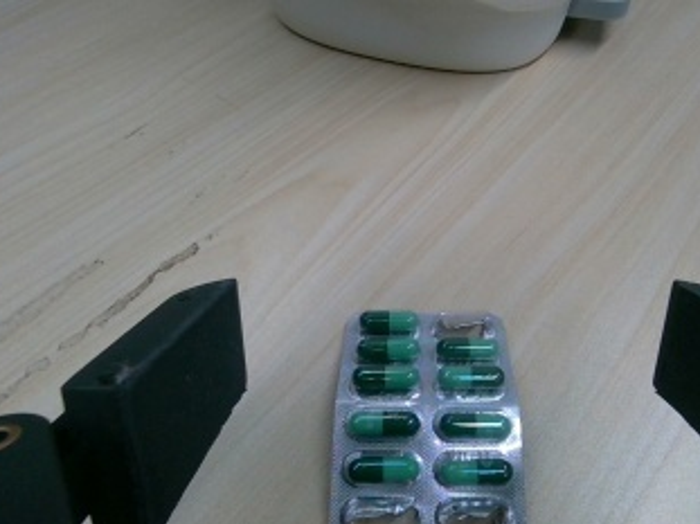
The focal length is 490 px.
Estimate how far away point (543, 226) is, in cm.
21.2
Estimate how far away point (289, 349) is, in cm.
18.0
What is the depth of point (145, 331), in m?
0.070
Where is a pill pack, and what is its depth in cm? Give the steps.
Pixel: (428, 432)
Endpoints: (335, 425), (521, 423)
Size in the image = √((521 - 335)² + (425 - 423)²) = 186 px
True size ≈ 5.9 cm
Depth = focal length · true size / size in the image = 490 · 5.9 / 186 = 15.5 cm
